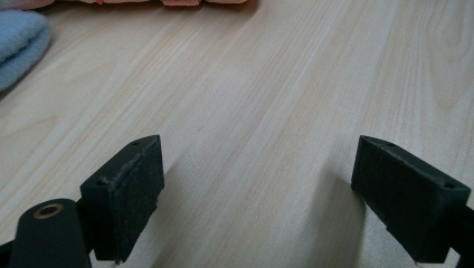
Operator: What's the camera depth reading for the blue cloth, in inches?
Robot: Depth: 5.0 inches.
